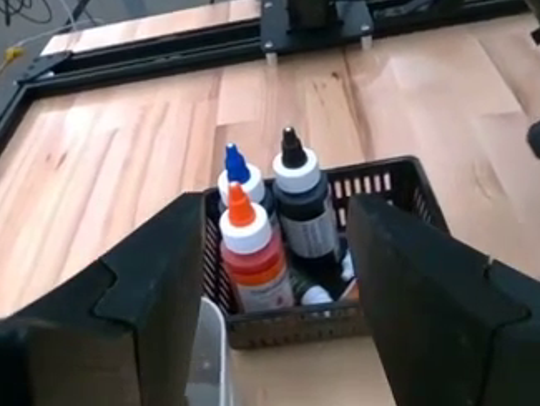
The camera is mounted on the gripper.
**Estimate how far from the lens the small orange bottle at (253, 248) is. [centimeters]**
Roughly 29.3 centimeters.

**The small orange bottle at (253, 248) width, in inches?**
Close to 1.4 inches.

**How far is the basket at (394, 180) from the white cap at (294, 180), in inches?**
That's roughly 3.6 inches.

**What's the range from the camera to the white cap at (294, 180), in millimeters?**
It's 317 millimeters away.

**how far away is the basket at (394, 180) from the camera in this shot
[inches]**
Approximately 14.6 inches.

